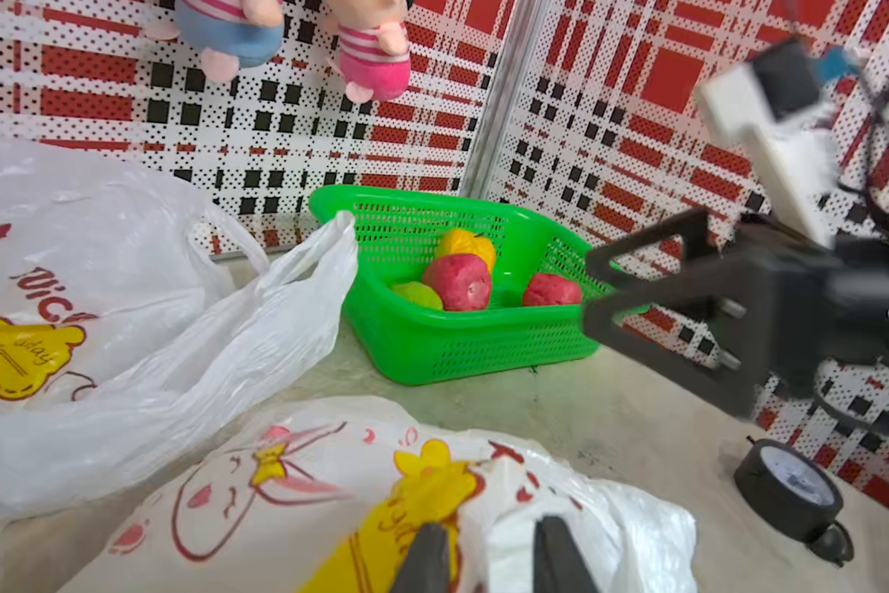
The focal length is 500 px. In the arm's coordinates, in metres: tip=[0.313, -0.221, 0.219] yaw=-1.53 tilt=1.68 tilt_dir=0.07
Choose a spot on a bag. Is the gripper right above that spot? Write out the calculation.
Bag: pixel (11, 341)
Where the gripper would land: (486, 543)
Error right in the picture ≈ -0.253 m
Error up in the picture ≈ 0.196 m
Picture right, in the arm's axes = (cos(yaw), sin(yaw)) = (cos(-1.53), sin(-1.53)) = (0.041, -0.999)
Picture up, in the arm's axes = (-sin(yaw), cos(yaw)) = (0.999, 0.041)
Move = error right × picture right + error up × picture up = -0.253 × (0.041, -0.999) + 0.196 × (0.999, 0.041) = (0.185, 0.261) m
Goal = tip + move = (0.313, -0.221) + (0.185, 0.261) = (0.498, 0.040) m
Distance to move = √(0.185² + 0.261²) = 0.320 m
Lined up (within 0.02 m)? 0.320 ≥ 0.02, so no
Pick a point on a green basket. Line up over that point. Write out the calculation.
Green basket: pixel (427, 347)
Where the gripper would land: (486, 543)
Error right in the picture ≈ -0.006 m
Error up in the picture ≈ 0.314 m
Picture right, in the arm's axes = (cos(yaw), sin(yaw)) = (cos(-1.53), sin(-1.53)) = (0.041, -0.999)
Picture up, in the arm's axes = (-sin(yaw), cos(yaw)) = (0.999, 0.041)
Move = error right × picture right + error up × picture up = -0.006 × (0.041, -0.999) + 0.314 × (0.999, 0.041) = (0.313, 0.019) m
Goal = tip + move = (0.313, -0.221) + (0.313, 0.019) = (0.626, -0.202) m
Distance to move = √(0.313² + 0.019²) = 0.314 m
Lined up already (within 0.02 m)? 0.314 ≥ 0.02, so no
